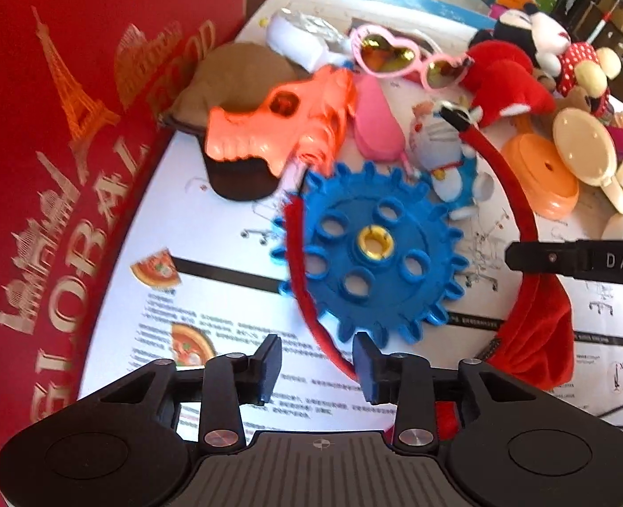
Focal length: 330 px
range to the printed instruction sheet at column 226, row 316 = 18.4 cm
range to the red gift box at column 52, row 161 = 11.7 cm
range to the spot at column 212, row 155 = 20.2 cm
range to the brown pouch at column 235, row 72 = 22.6 cm
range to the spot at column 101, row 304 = 17.6 cm
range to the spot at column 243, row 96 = 22.1 cm
